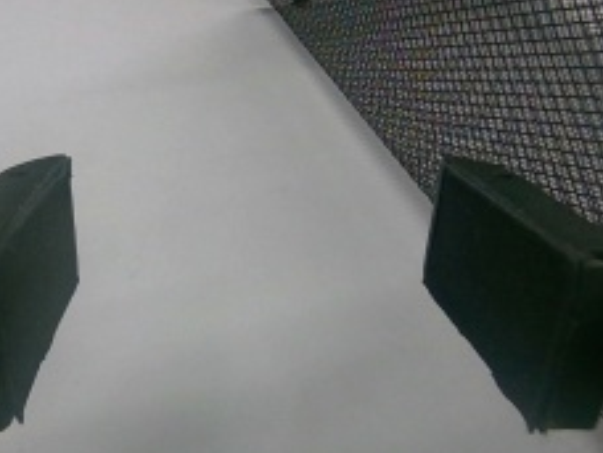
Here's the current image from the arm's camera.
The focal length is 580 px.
[request] When you look at this photo, can you tell me which of the two, the spot at pixel (210, 54) or the spot at pixel (236, 451), is positioned farther away from the camera that took it?
[reply] the spot at pixel (210, 54)
[request] From where the camera is, is the spot at pixel (204, 168) the more distant one compared to the spot at pixel (62, 292)? Yes or no?
[reply] yes
[request] Not the pixel distance, the real one: how far is the spot at pixel (204, 168) from the spot at pixel (511, 123)?
[reply] 5.8 inches
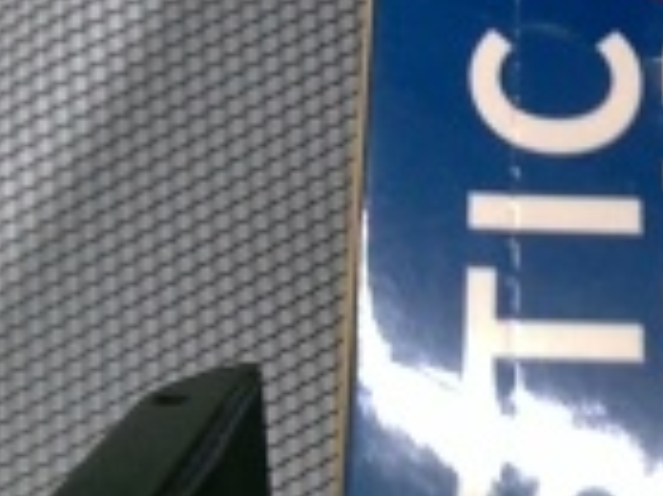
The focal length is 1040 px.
[request] When you look at this photo, can you tell me which of the two, the spot at pixel (569, 302) or the spot at pixel (245, 121), is positioned farther away from the camera that took it?
[reply] the spot at pixel (245, 121)
[request] From where the camera is, is the spot at pixel (217, 26) the more distant one compared to the spot at pixel (159, 450)? Yes or no?
[reply] yes
[request] Not the pixel distance, the real one: how far is the spot at pixel (69, 369) from the spot at pixel (569, 302)?
[reply] 5.7 inches
